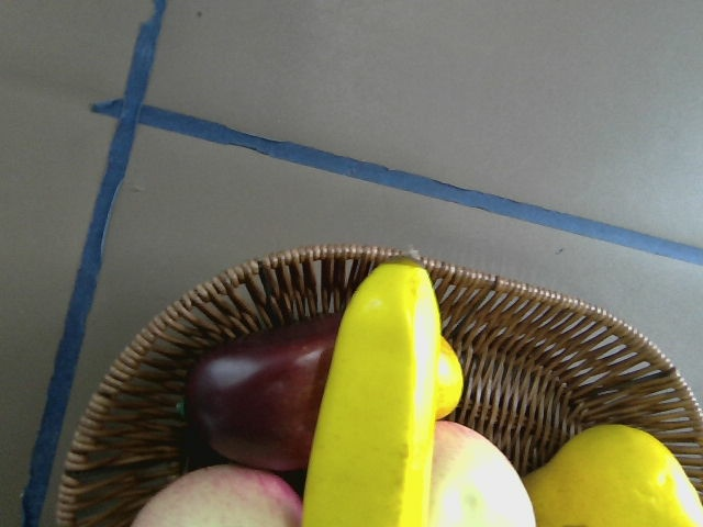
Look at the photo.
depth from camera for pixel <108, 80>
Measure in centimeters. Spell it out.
twenty-five centimetres

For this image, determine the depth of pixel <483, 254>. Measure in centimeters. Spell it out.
twenty-eight centimetres

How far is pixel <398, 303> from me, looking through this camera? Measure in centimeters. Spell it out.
eighteen centimetres

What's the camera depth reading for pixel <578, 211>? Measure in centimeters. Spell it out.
thirty centimetres

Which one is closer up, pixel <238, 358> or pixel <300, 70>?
pixel <238, 358>

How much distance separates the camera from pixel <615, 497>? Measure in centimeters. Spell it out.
twenty-two centimetres

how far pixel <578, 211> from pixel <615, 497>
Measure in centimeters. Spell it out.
fifteen centimetres

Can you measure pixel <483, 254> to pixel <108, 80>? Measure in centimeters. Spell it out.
twenty-one centimetres

